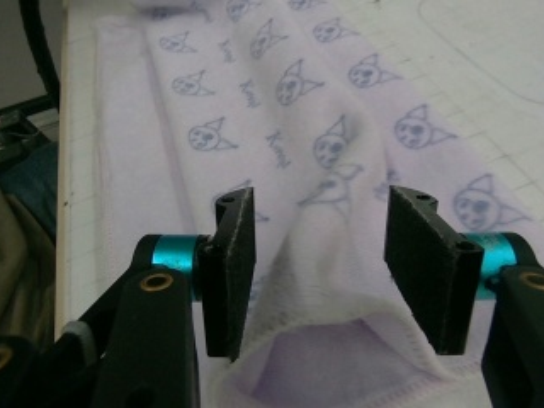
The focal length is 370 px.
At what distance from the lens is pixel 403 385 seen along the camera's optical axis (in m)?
0.14

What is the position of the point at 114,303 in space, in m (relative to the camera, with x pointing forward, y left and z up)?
(0.070, 0.029, -0.019)

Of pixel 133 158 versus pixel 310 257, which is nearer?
pixel 310 257

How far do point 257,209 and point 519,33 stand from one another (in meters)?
0.21

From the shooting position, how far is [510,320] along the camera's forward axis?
5.9 cm

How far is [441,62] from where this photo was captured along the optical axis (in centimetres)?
23.8

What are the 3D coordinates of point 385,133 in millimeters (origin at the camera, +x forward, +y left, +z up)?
(212, -66, 41)

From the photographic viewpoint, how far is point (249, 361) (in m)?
0.13

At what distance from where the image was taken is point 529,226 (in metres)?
0.17

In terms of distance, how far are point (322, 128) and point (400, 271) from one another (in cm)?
13.2

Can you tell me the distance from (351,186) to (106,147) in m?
0.17

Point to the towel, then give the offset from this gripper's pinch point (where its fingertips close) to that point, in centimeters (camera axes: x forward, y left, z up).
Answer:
(298, 128), offset (10.6, -0.3, 5.1)

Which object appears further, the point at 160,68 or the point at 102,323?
the point at 160,68

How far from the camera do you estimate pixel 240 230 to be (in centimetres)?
8.6

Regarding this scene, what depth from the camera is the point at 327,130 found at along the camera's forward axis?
209mm

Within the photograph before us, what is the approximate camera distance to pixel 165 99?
266 millimetres
